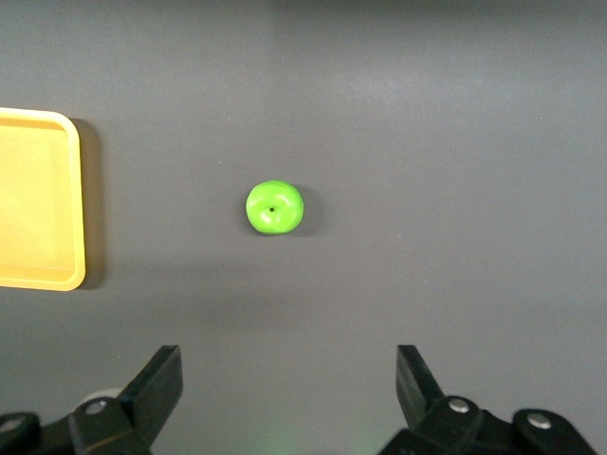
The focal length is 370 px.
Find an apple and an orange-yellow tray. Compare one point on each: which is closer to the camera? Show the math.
Apple: pixel (275, 203), depth ≈ 48.6 cm
Orange-yellow tray: pixel (41, 189), depth ≈ 55.8 cm
Depths: 48.6 < 55.8
Closer to the camera: apple
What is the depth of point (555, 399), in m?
0.611
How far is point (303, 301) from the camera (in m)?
0.586
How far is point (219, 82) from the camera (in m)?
0.520
